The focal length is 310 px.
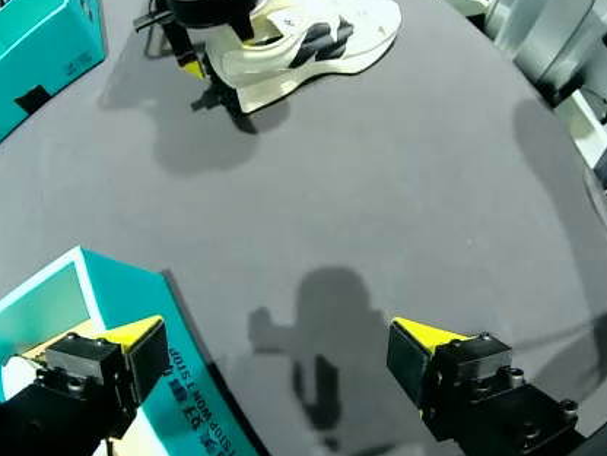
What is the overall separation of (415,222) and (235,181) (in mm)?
200

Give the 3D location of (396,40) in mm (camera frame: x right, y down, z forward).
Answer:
(143, -281, 390)

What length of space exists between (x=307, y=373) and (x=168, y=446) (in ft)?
0.53

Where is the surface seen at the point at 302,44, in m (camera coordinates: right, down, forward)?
(0.001, -0.201, 0.298)

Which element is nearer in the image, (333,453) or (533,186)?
(333,453)

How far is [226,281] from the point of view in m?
0.30

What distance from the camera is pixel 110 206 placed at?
32.4 centimetres

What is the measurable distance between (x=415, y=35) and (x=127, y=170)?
0.46m

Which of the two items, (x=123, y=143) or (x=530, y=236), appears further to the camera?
(x=123, y=143)

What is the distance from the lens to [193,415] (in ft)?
0.64

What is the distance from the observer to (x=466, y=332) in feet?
0.94

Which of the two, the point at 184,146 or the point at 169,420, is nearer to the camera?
the point at 169,420

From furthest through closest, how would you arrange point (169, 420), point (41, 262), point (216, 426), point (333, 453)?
point (41, 262), point (333, 453), point (216, 426), point (169, 420)

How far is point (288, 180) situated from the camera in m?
0.33

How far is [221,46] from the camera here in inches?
10.75

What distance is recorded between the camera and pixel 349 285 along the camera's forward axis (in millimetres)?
302

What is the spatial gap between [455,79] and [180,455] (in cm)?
51.6

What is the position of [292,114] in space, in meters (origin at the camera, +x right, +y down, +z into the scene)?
(-0.013, -0.135, 0.353)

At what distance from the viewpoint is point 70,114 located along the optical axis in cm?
36.4

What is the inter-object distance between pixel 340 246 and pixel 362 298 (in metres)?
0.06

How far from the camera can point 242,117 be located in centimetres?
35.3

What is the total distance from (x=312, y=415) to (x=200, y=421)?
0.12m

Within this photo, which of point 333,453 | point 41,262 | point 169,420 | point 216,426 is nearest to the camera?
point 169,420
